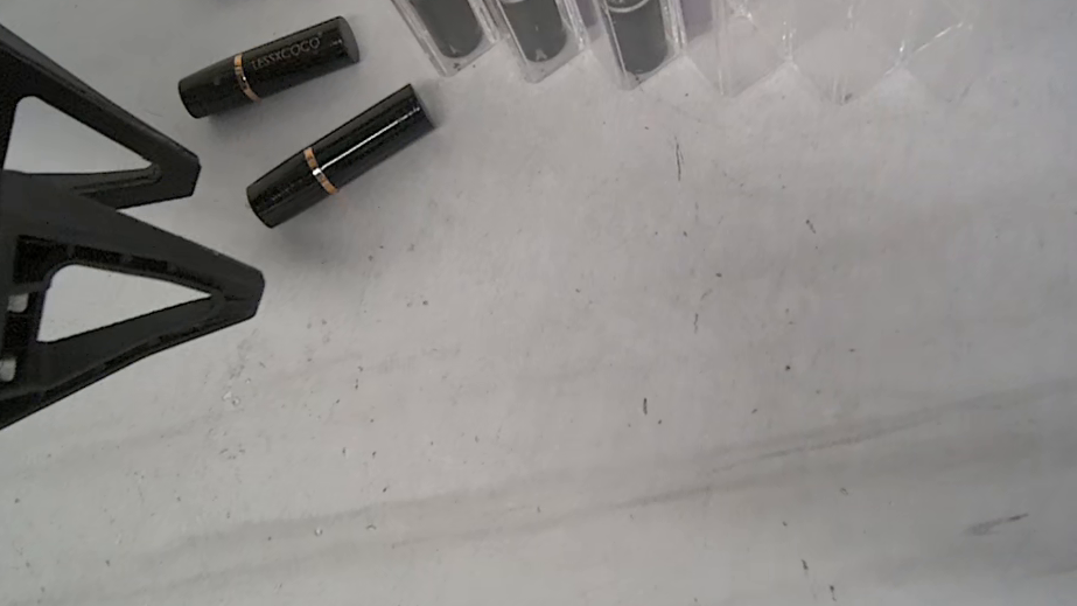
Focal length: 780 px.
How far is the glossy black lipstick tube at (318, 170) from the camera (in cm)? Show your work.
True span: about 7.9 cm
Opposite edges: (253, 211), (423, 106)
Apparent span = sqrt((423 - 253)^2 + (211 - 106)^2) = 200 px
Distance = focal length * true span / apparent span = 780 * 7.9 / 200 = 30.8 cm
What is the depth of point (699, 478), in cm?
25.3
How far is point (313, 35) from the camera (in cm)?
34.1
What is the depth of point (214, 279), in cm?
23.6
